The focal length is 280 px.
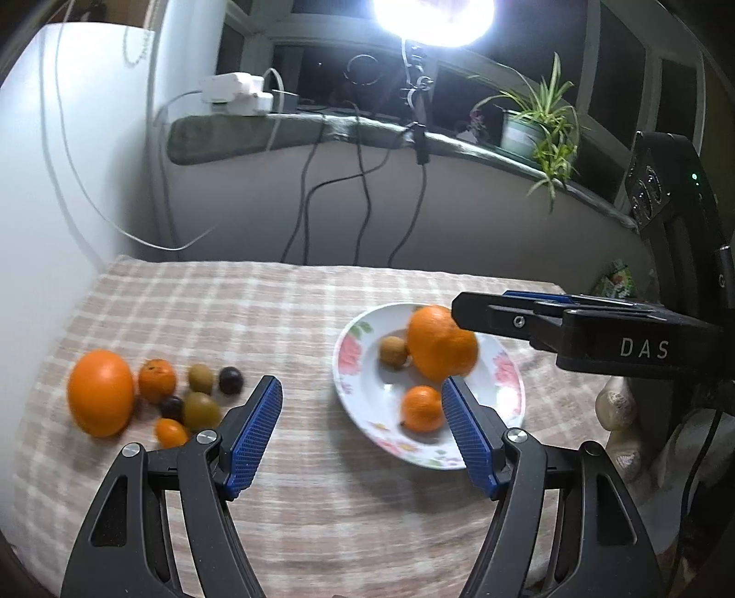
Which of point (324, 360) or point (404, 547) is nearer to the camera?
point (404, 547)

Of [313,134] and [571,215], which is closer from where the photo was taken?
[313,134]

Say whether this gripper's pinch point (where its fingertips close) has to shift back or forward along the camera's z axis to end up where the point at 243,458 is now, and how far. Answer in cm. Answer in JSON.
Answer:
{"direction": "back", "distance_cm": 5.9}

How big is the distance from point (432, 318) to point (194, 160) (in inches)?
17.86

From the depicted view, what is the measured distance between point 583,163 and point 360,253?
1.555 metres

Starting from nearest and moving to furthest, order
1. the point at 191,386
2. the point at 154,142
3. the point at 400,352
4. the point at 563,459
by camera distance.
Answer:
the point at 563,459 < the point at 191,386 < the point at 400,352 < the point at 154,142

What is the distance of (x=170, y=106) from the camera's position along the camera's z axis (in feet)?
1.106

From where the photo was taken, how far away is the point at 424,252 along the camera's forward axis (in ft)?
1.791

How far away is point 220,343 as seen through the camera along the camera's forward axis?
25.2cm

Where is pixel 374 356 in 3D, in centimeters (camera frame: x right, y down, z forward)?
(1.1, 4.6, 25.6)

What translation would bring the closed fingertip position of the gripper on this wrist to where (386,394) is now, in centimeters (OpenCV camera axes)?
(2.1, 4.1, 10.4)

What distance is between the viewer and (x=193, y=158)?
371mm

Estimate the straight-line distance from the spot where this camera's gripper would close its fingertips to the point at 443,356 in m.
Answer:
0.108

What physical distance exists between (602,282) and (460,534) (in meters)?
0.869

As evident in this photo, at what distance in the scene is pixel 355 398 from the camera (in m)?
0.205

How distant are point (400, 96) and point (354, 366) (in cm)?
46.9

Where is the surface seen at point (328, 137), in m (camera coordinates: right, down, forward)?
(-0.052, -0.262, 0.383)

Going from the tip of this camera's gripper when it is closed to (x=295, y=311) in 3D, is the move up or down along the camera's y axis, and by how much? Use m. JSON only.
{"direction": "up", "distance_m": 0.029}

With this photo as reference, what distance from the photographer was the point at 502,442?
0.071m

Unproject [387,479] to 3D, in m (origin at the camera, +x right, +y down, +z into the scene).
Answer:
(0.019, 0.127, 0.178)

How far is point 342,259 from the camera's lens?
53.7 cm

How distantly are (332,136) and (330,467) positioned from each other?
16.97 inches

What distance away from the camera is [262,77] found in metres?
0.326

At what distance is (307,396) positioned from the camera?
22.8cm

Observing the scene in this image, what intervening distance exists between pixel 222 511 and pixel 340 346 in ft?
0.615

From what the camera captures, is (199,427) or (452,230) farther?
(452,230)

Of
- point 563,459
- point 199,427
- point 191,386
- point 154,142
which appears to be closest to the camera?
point 563,459
